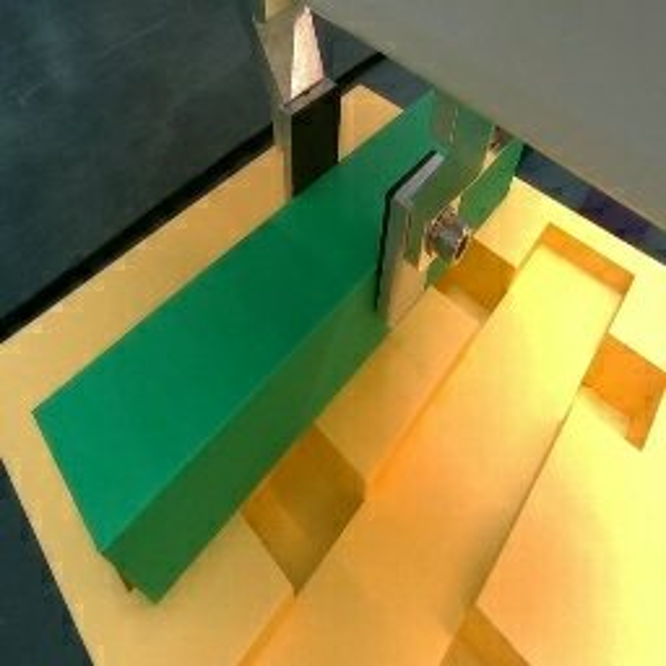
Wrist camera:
Estimate the distance that separates the surface at <466, 532> and the surface at <407, 604>. Give it in mm. A rough figure will do. Answer: 27 mm.
I want to know how far the surface at <42, 186> is from the camera. Give it in mm. A rough figure will do. Answer: 237 mm.
Distance of the surface at <128, 84> relative to the surface at <238, 456>? Give it in mm. A rough figure will do. Answer: 237 mm.
How far is it from the surface at <24, 253> over to the surface at <35, 360>? Give it in mm. A rough figure will do. Answer: 110 mm.
